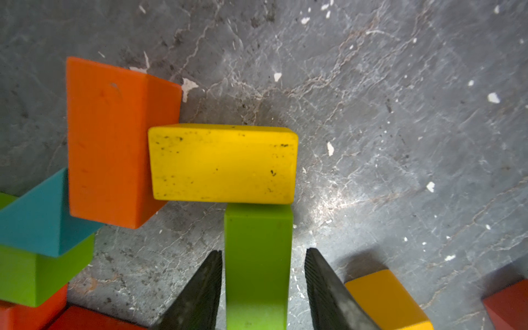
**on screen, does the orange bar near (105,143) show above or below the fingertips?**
above

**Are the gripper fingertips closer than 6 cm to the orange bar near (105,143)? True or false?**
false

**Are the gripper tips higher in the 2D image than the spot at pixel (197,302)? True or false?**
true

